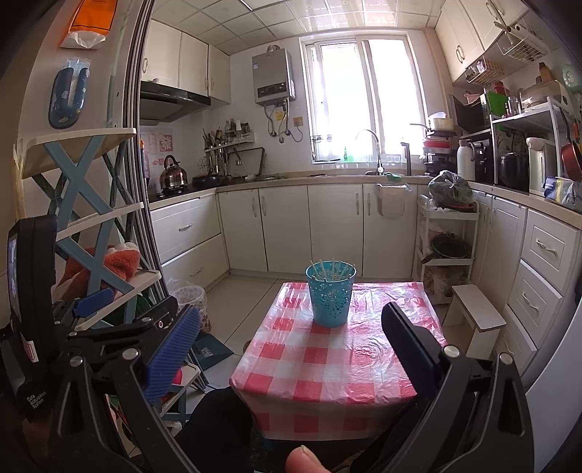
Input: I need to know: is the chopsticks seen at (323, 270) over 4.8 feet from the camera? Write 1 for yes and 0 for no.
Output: 0
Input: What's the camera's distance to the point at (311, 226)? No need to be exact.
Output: 5 feet.
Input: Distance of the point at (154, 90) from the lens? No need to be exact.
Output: 3 feet.
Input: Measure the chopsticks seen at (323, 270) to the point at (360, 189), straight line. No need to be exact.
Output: 3 feet.
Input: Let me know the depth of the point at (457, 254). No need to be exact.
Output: 4 feet.
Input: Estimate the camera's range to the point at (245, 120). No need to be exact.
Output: 7 feet.
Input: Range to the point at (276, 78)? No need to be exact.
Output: 5 feet.
